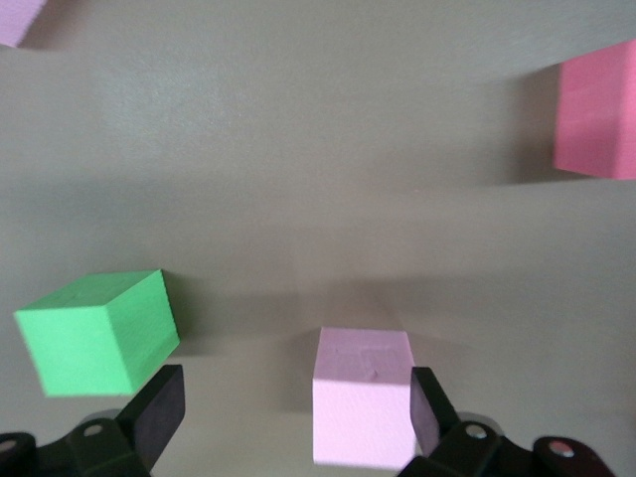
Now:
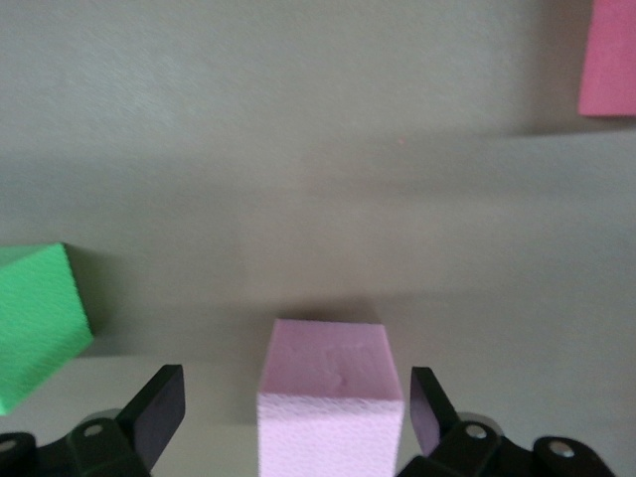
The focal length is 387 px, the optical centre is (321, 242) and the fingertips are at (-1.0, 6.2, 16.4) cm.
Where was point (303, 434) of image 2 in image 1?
[346, 413]
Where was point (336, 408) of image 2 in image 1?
[371, 393]
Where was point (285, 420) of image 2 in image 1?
[333, 401]
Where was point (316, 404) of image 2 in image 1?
[356, 390]
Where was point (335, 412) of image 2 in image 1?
[370, 395]
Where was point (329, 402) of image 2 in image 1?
[366, 388]
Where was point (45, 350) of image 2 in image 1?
[148, 352]
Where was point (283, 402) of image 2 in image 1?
[331, 388]
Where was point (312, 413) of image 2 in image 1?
[353, 397]
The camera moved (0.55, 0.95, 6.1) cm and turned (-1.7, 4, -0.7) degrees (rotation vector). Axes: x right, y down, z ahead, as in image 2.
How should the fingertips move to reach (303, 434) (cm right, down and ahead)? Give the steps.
Match in image 1: (346, 413)
Lens distortion: small
With the camera's turn undone = (346, 413) rotated by (1.7, -4, 0.7) degrees = (317, 399)
Shift in y = 399 - 434 = -35 px
Pixels from centre = 399 - 242 = 157 px
Depth = (focal length * move down - pixels from centre * move ahead) / shift = (387 * 0.95 - 157 * 6.1) / (-35) = (367.65 - 957.7) / (-35) = -590.05 / (-35) = 16.9 cm
Right of the camera = (x - centre x) * depth / focal length = (303 - 321) * 16.9 / 387 = -0.8 cm
Down from the camera = (y - centre y) * depth / focal length = (434 - 242) * 16.9 / 387 = 8.4 cm
From the fingertips = (right, down, depth) - fingertips = (-0.8, 8.4, 16.9) - (-1.0, 6.2, 16.4) = (0.2, 2.2, 0.5) cm
Would the fingertips close on that exact spot? no
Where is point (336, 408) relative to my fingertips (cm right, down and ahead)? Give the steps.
Match in image 1: (371, 393)
Lens distortion: small
With the camera's turn undone = (371, 393) rotated by (1.7, -4, 0.7) degrees = (342, 379)
Shift in y = 379 - 408 = -29 px
Pixels from centre = 379 - 242 = 137 px
Depth = (focal length * move down - pixels from centre * move ahead) / shift = (387 * 0.95 - 137 * 6.1) / (-29) = (367.65 - 835.7) / (-29) = -468.05 / (-29) = 16.1 cm
Right of the camera = (x - centre x) * depth / focal length = (336 - 321) * 16.1 / 387 = 0.6 cm
Down from the camera = (y - centre y) * depth / focal length = (408 - 242) * 16.1 / 387 = 6.9 cm
From the fingertips = (right, down, depth) - fingertips = (0.6, 6.9, 16.1) - (-1.0, 6.2, 16.4) = (1.6, 0.7, -0.3) cm
Would the fingertips close on that exact spot? yes
